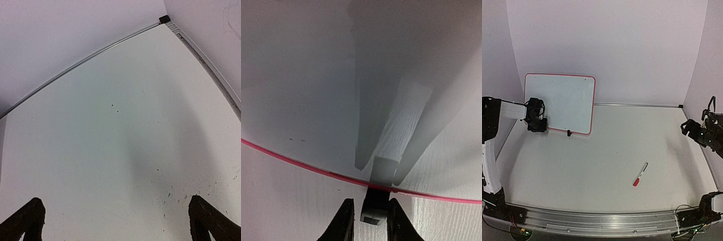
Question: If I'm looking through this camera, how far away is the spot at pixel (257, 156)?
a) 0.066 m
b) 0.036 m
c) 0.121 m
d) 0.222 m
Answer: c)

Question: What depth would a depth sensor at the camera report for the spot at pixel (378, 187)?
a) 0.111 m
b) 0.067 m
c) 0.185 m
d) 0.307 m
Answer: a)

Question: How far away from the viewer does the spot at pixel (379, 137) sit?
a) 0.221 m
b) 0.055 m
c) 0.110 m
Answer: c)

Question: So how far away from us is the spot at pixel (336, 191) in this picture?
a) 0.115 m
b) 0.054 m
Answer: a)

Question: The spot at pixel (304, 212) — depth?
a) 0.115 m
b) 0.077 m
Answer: a)

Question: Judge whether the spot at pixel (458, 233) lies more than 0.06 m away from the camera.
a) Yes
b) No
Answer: a)

